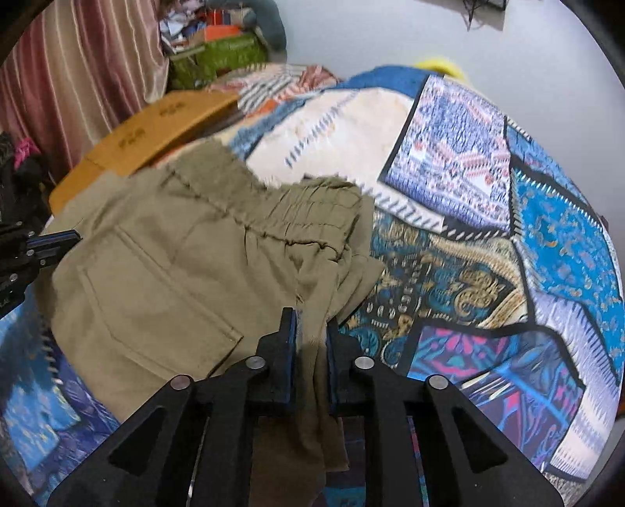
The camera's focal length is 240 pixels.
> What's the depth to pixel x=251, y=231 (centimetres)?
Its depth is about 13.9 cm.
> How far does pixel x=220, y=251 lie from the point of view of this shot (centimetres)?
Looks like 12.8 cm.
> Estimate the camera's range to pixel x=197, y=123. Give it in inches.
Pixel x=197, y=123 sits about 16.8 in away.
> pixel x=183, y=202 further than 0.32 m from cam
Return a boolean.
False
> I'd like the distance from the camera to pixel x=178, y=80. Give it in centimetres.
Its depth is about 101.7 cm.
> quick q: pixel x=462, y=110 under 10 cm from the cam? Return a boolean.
False
